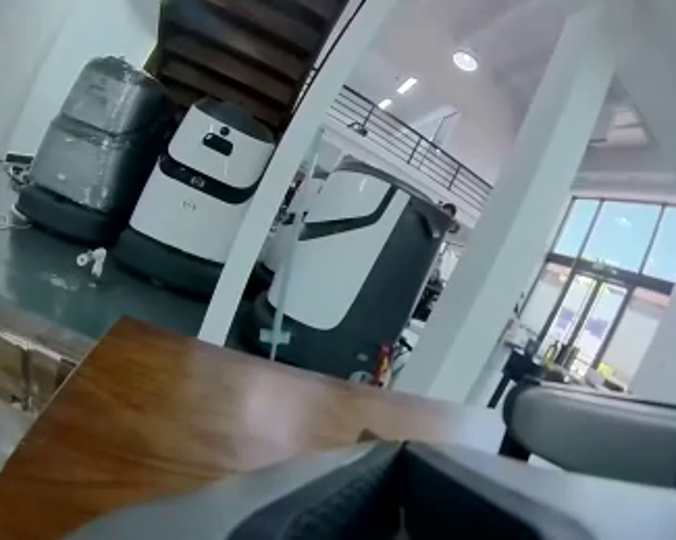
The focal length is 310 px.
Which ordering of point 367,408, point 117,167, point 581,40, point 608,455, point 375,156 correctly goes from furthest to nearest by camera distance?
point 375,156 > point 117,167 > point 581,40 > point 367,408 > point 608,455

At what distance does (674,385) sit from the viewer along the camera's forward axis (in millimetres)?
3063

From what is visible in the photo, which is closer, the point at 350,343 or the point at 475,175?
the point at 350,343

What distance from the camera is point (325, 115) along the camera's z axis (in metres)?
1.055

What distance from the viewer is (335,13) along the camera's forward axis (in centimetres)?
166.3

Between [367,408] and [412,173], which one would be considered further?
[412,173]

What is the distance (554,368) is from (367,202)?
3.828ft

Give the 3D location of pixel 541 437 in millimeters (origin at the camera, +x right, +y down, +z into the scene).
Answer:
(74, 63, 92)

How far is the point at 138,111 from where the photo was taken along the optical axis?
5.217 feet

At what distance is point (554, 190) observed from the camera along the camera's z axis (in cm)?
103.3

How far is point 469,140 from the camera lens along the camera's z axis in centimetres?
658.6

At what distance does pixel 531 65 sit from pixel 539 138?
5604 millimetres

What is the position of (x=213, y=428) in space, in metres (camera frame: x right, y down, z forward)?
(-0.146, 0.178, 0.328)

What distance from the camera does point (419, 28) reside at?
17.770 feet

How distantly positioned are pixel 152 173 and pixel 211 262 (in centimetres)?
56.9

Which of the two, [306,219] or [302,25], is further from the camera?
[302,25]

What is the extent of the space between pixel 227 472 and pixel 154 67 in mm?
3025

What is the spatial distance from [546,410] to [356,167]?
1.413 meters

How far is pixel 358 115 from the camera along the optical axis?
6.352 metres

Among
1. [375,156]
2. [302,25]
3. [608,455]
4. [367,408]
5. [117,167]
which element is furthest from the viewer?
[375,156]

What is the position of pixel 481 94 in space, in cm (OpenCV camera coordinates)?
(314.2, -410.2, 619.9)

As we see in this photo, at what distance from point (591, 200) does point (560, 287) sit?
8.070ft

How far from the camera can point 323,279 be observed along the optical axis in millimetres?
1377
